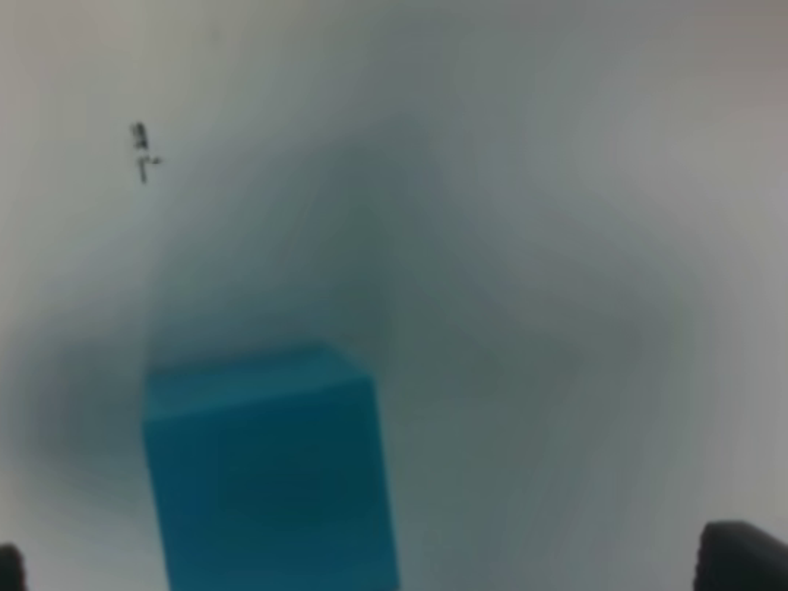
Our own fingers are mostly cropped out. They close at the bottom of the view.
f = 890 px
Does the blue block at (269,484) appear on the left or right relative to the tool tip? left
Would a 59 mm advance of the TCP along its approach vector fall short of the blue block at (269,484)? no
